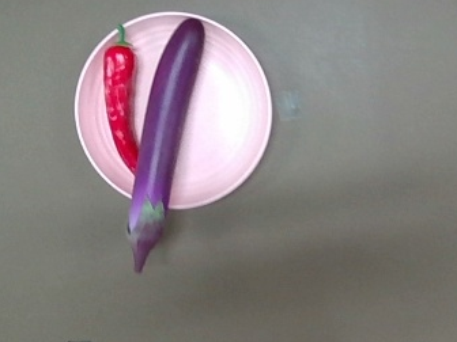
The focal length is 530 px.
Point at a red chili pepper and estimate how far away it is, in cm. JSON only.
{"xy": [121, 63], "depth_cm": 52.5}
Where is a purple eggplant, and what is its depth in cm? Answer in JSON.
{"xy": [176, 75], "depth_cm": 51.7}
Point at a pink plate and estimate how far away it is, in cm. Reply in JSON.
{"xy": [227, 130], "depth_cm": 55.3}
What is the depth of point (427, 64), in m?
0.55
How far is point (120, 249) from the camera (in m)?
0.57
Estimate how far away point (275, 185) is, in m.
0.56
